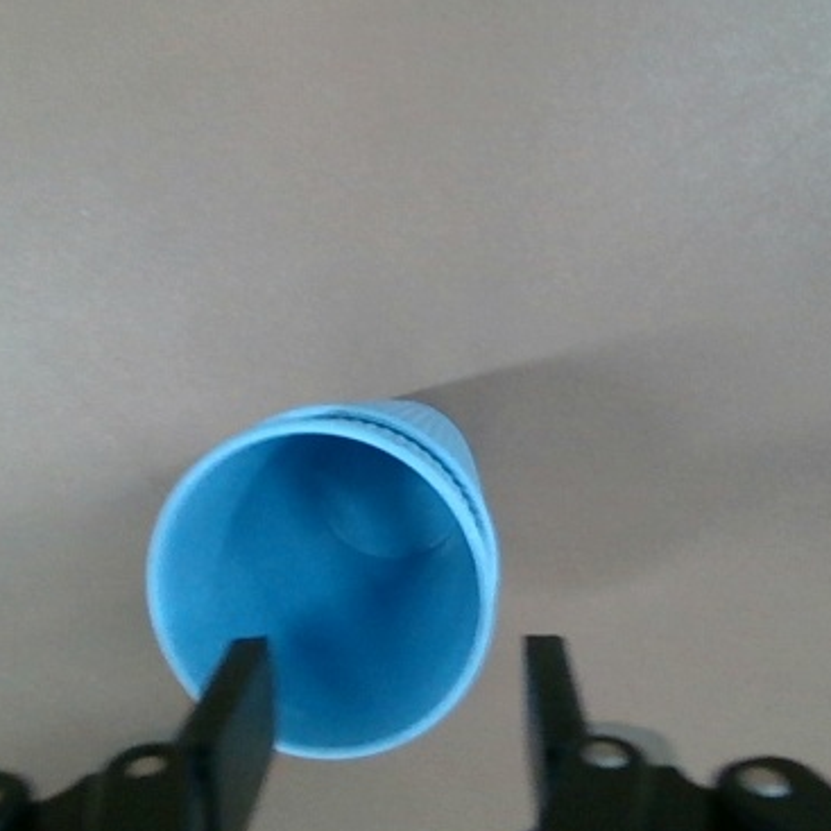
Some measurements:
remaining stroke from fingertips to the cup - 9.5 centimetres
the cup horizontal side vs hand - left
